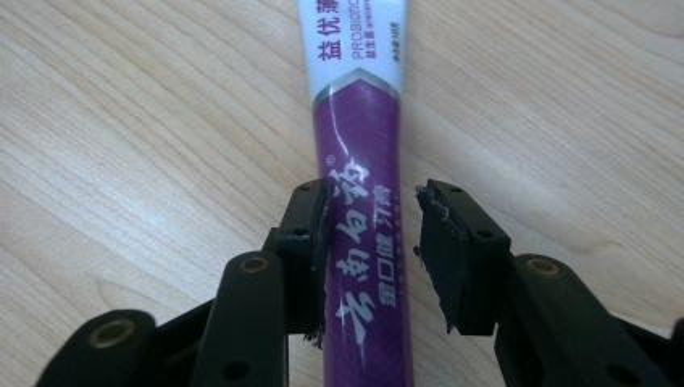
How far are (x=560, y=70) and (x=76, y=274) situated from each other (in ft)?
0.685

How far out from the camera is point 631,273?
0.451ft

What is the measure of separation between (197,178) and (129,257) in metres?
0.039

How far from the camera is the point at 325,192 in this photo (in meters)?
0.109

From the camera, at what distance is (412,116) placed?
141mm

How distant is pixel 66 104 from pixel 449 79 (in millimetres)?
153

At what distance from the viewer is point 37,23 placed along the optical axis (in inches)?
5.53

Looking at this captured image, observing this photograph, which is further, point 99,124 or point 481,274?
point 99,124

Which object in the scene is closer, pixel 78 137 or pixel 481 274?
pixel 481 274

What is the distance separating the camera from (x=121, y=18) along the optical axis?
141mm

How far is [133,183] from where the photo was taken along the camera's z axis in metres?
0.136

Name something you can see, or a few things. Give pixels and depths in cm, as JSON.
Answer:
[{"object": "tube", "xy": [360, 200], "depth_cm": 11.0}]

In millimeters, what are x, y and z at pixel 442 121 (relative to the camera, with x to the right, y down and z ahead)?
(41, -29, 141)

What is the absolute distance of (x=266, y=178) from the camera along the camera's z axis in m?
0.137

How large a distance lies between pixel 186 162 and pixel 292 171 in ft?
0.137

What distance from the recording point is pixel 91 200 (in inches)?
5.32

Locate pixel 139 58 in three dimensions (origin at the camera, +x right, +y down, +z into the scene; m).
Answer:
(-0.081, -0.054, 0.140)

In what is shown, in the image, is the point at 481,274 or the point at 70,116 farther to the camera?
the point at 70,116
